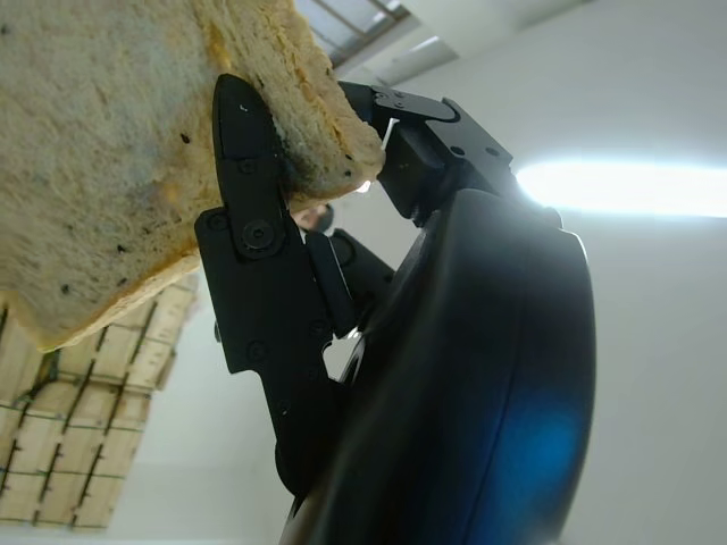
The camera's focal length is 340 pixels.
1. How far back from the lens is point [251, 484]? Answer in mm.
3673
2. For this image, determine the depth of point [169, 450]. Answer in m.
3.468
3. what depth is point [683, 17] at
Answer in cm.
137.0
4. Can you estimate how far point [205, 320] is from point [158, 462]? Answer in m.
1.507
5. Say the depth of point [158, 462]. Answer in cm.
344.3
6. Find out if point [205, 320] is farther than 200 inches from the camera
No
